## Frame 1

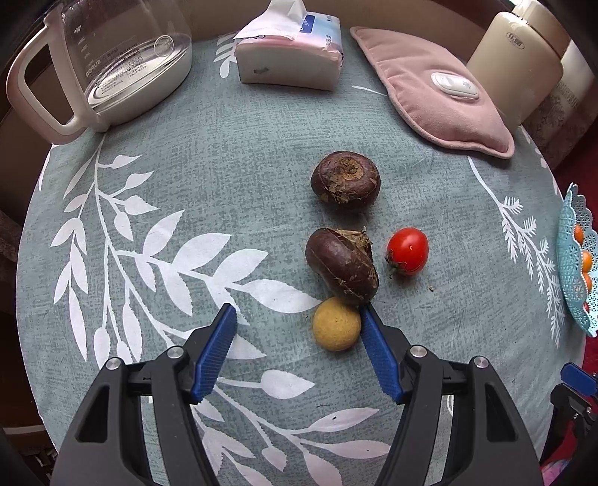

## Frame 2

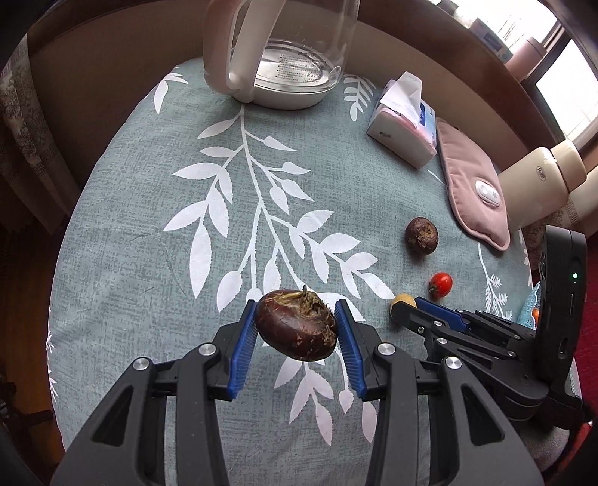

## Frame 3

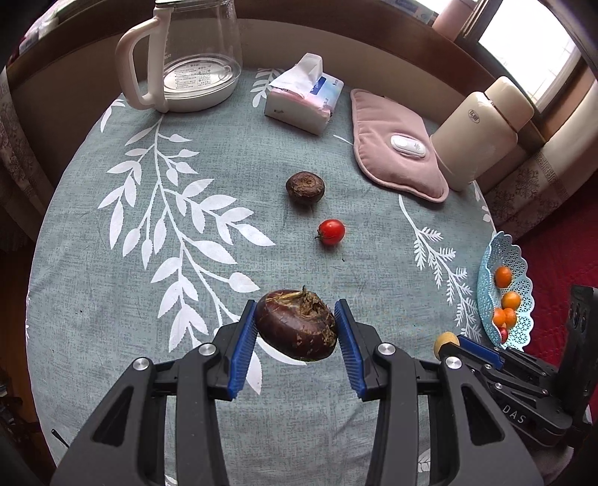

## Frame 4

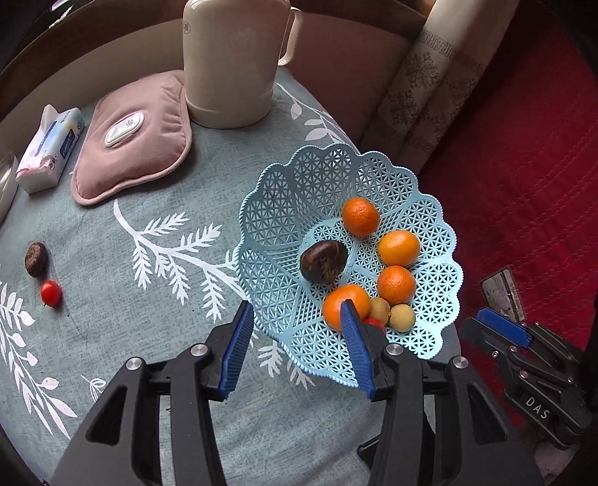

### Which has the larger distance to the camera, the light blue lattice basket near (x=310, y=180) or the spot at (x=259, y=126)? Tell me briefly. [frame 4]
The spot at (x=259, y=126), it's more distant.

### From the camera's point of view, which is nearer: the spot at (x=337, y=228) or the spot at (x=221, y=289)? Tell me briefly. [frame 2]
I'd say the spot at (x=221, y=289).

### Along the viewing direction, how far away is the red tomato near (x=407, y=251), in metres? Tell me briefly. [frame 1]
It's about 0.117m away.

